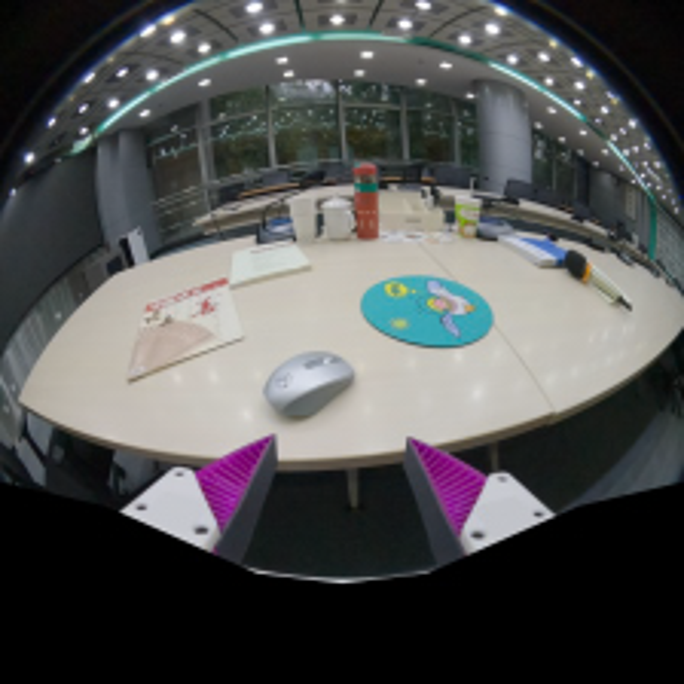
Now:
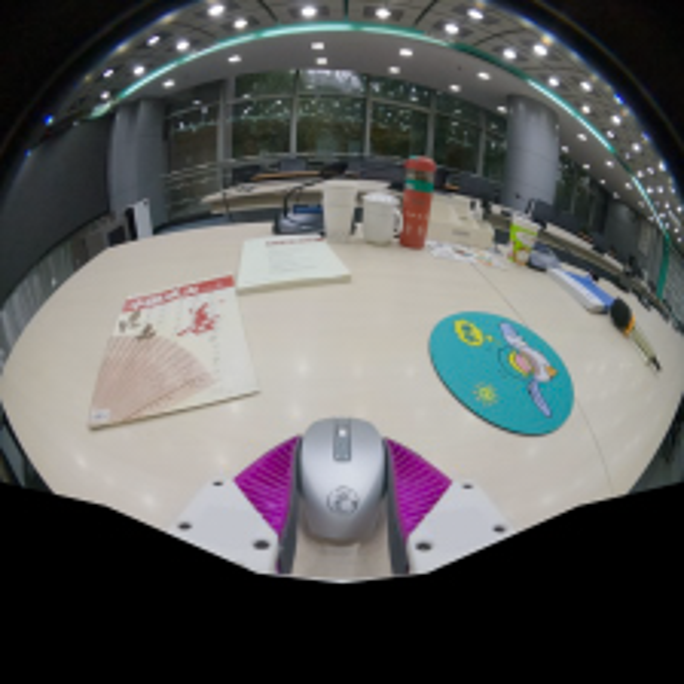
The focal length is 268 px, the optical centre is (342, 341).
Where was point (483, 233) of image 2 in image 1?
[435, 217]
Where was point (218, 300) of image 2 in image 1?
[217, 294]
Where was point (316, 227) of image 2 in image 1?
[289, 234]
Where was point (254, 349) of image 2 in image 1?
[242, 317]
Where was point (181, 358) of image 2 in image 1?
[194, 329]
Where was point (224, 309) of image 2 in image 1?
[221, 299]
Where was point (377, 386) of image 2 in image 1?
[319, 326]
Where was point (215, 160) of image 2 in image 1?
[200, 182]
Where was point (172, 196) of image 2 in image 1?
[162, 223]
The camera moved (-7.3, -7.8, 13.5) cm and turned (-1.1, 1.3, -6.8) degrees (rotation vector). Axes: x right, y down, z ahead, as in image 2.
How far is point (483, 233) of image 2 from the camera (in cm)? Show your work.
In image 1: (435, 217)
Lens distortion: too large to triangulate
Depth ≈ 65.0 cm
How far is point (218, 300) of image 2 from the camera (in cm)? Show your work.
In image 1: (217, 294)
Lens distortion: too large to triangulate
Depth ≈ 36.2 cm
